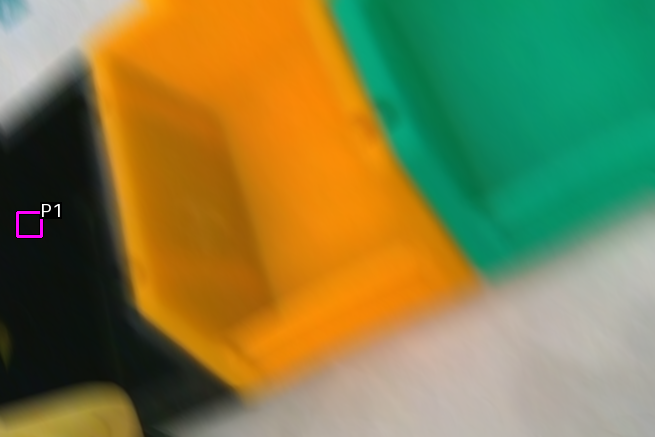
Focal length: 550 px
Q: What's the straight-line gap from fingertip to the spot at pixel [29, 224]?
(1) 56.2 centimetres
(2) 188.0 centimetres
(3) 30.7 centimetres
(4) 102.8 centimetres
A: 3
